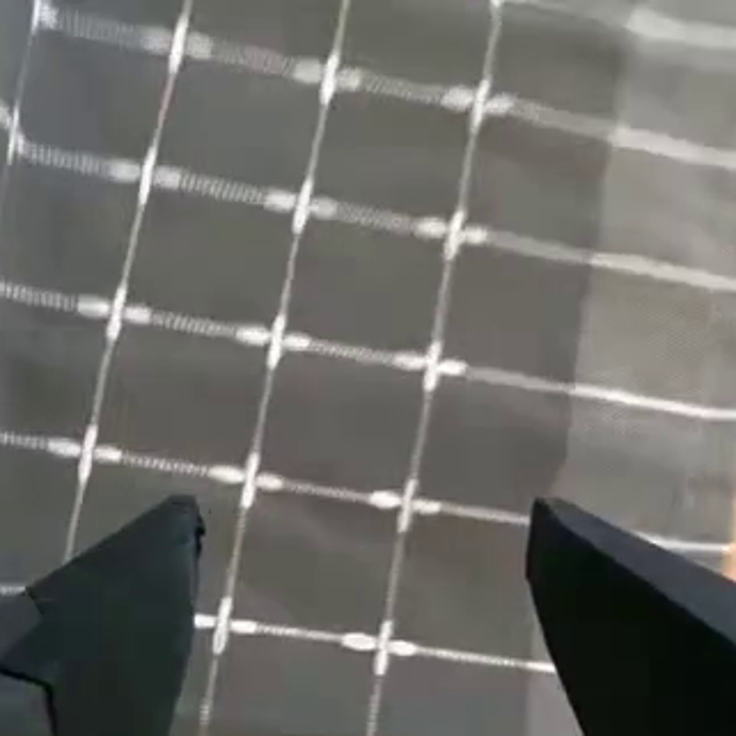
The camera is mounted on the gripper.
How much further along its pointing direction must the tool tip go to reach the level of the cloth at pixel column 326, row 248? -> About 6.9 centimeters.
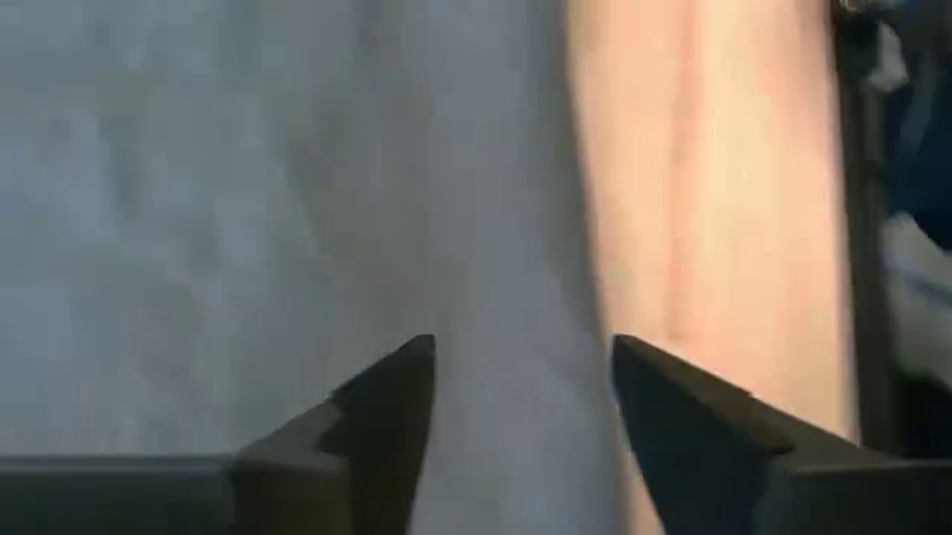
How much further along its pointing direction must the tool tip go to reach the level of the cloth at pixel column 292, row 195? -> About 9.7 centimeters.
